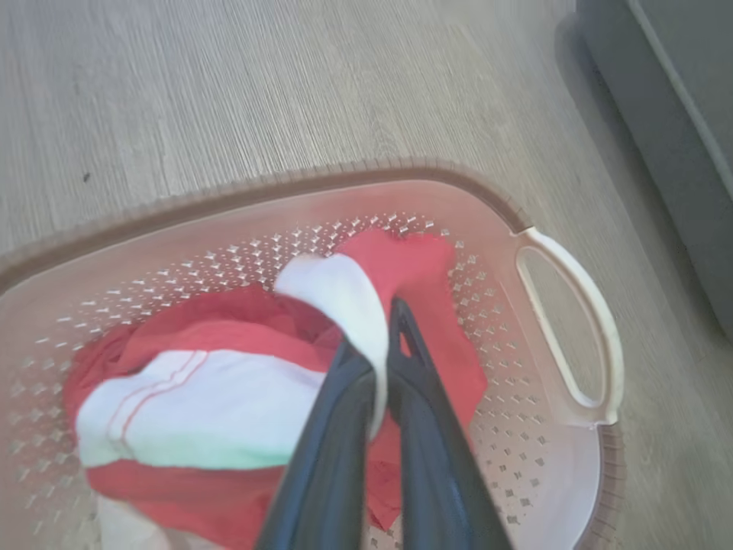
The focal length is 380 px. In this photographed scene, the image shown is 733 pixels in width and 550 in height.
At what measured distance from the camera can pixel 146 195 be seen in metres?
0.319

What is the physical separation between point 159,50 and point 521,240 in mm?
367

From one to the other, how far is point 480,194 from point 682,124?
304 millimetres

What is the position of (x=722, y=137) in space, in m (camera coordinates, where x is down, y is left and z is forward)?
(-0.128, -0.332, 0.311)

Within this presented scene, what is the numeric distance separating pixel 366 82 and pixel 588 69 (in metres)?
0.324

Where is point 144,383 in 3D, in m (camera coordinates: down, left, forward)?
(0.052, 0.106, 0.185)

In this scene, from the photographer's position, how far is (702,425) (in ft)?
1.303

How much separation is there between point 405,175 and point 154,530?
23.6 centimetres

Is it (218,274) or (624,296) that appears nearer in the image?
(218,274)

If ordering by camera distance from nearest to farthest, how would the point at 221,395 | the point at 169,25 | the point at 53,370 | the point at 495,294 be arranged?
the point at 221,395
the point at 53,370
the point at 495,294
the point at 169,25

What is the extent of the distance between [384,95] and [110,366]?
0.343 meters

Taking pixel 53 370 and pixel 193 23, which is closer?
pixel 53 370

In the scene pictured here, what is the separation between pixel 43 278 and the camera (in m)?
0.157

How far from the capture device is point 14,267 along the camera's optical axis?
148 mm

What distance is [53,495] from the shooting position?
0.193 metres

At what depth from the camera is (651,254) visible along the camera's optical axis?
432mm

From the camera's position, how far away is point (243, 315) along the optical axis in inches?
10.12

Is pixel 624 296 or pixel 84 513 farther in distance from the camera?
pixel 624 296

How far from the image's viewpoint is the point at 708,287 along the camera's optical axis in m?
0.389

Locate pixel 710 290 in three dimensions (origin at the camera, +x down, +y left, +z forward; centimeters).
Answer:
(1.8, -38.8, 38.6)

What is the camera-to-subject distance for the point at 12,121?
30.7 centimetres

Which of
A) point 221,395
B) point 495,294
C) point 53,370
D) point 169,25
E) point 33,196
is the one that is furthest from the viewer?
point 169,25

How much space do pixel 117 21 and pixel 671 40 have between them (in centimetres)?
52.8
